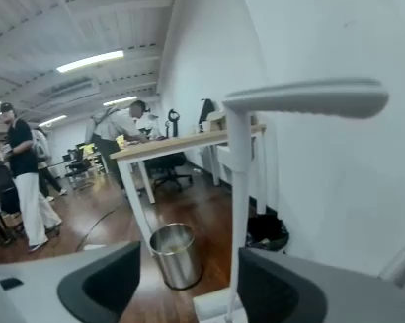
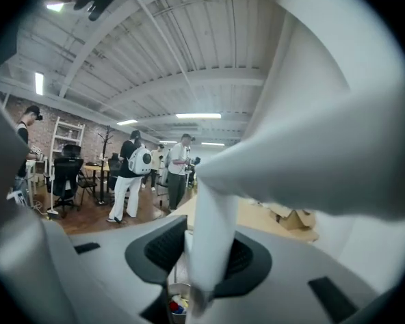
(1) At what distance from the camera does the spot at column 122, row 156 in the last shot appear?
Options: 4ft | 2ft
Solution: 4ft
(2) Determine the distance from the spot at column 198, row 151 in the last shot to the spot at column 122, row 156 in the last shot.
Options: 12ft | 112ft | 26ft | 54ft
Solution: 12ft
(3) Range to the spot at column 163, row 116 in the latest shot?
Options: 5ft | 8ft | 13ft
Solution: 13ft
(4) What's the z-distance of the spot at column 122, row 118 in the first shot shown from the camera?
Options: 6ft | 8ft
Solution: 6ft
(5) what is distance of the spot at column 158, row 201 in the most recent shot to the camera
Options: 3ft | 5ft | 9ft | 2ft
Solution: 9ft
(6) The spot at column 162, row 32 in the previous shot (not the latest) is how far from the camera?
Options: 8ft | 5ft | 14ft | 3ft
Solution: 8ft
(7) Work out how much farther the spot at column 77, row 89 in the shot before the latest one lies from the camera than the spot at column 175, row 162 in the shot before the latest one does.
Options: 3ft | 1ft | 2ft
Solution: 3ft
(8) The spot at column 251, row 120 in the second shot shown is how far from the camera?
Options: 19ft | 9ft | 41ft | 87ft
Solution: 9ft
